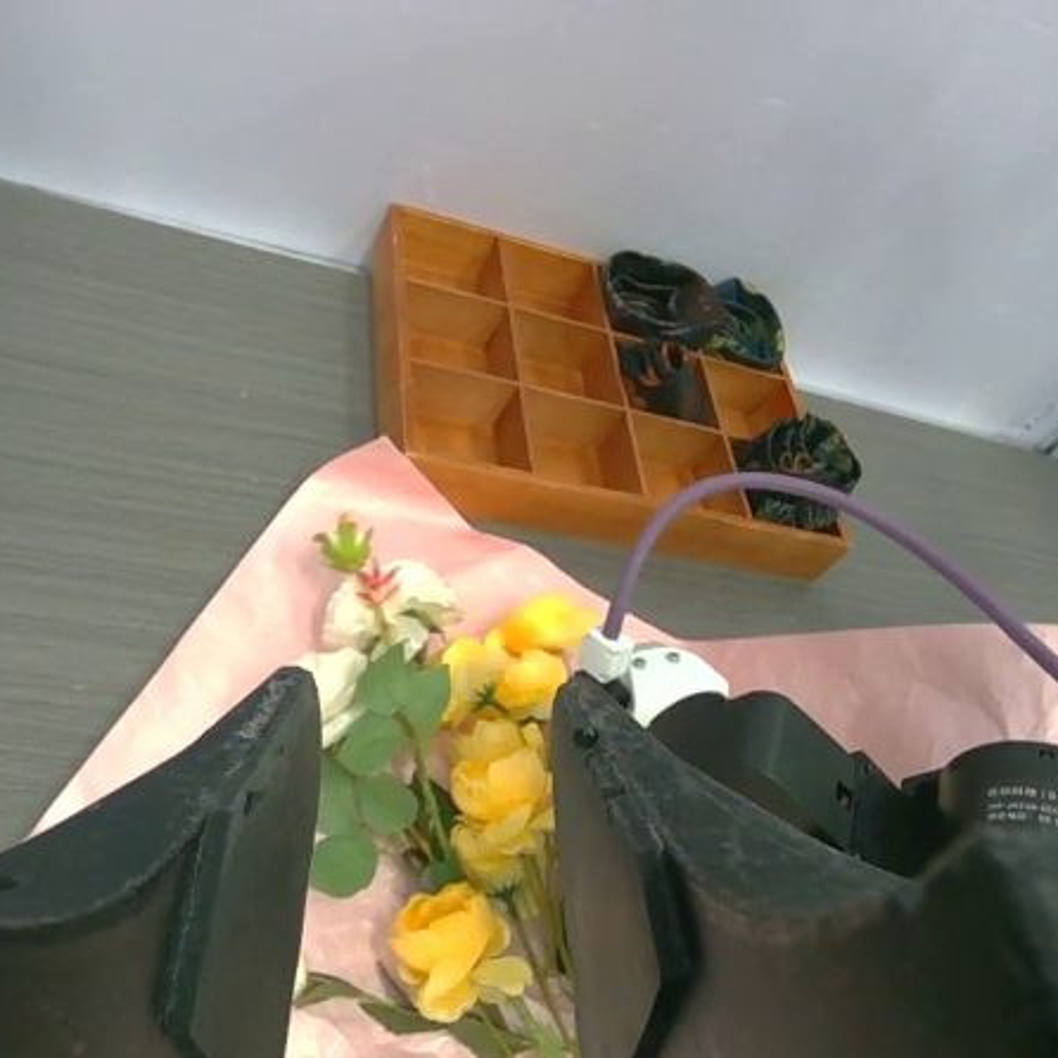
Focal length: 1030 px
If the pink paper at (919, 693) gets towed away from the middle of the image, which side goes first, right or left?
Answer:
right
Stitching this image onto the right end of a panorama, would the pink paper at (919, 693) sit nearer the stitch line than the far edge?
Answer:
no
